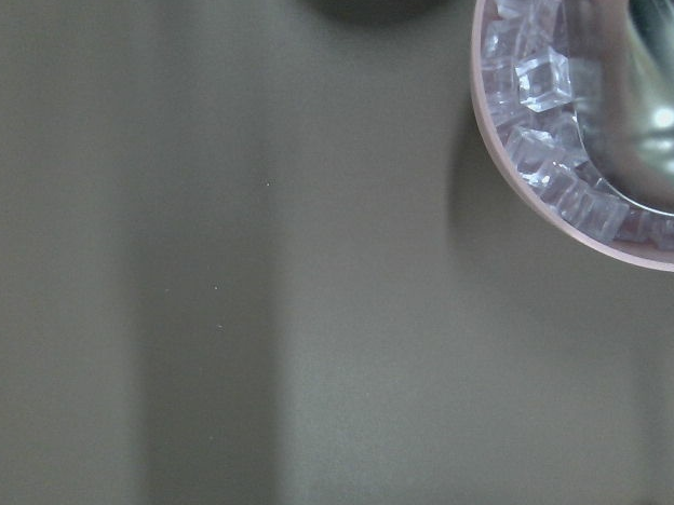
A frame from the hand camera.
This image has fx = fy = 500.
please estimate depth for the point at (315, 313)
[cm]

32.4

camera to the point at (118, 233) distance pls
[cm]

32.6

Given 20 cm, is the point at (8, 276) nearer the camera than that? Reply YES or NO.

NO.

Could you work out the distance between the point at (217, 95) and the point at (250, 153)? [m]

0.043

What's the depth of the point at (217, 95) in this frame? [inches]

12.6

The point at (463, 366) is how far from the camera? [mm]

322

